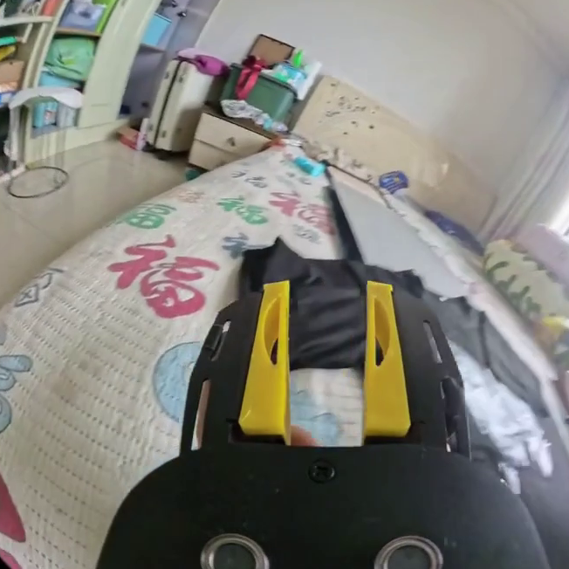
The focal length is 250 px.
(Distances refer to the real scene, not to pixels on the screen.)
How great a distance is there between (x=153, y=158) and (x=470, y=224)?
4.065 meters

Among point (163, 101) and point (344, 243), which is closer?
point (344, 243)

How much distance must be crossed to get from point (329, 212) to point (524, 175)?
3101 millimetres

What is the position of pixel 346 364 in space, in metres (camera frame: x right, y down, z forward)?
(0.087, 0.115, 0.334)

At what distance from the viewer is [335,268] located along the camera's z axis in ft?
1.706

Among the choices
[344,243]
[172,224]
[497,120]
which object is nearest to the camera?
[172,224]

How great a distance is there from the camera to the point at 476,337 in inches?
22.14

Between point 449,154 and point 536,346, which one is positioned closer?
point 536,346

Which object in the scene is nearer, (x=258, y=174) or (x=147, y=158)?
(x=258, y=174)

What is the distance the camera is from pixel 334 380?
31.2 cm

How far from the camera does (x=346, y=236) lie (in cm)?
75.5

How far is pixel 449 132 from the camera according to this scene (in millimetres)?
2142

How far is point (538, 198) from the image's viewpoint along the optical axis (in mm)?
1678

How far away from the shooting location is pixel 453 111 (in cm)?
199.7

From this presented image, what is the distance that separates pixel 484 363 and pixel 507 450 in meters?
0.261

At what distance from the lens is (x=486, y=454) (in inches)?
9.64

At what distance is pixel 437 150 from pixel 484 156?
2.259 ft

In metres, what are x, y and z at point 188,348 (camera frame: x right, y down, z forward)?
(-0.115, 0.075, 0.281)

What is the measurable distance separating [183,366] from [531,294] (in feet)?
6.426

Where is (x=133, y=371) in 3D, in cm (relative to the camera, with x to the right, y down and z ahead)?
(-16.1, 8.9, 22.9)

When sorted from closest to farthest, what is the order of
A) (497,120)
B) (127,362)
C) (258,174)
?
(127,362)
(258,174)
(497,120)

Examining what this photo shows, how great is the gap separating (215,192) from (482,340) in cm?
89.0

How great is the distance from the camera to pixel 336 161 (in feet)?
6.929
